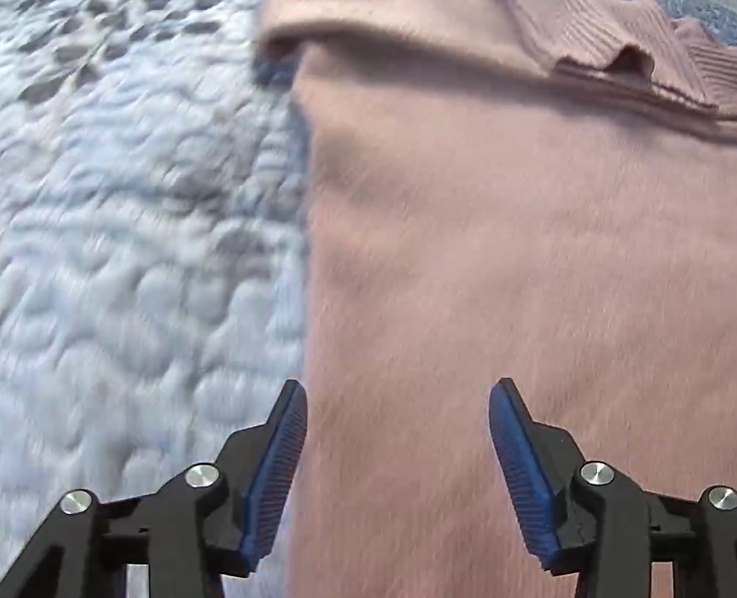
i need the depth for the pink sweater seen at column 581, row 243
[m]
Maybe 0.20 meters.

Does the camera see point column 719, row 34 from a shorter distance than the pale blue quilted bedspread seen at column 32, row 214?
No.

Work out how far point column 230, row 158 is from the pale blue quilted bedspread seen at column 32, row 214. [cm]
I'd say 10 centimeters.

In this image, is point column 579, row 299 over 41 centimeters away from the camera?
No.

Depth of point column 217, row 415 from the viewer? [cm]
15 centimeters from the camera.

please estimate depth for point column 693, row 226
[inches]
That's 9 inches.

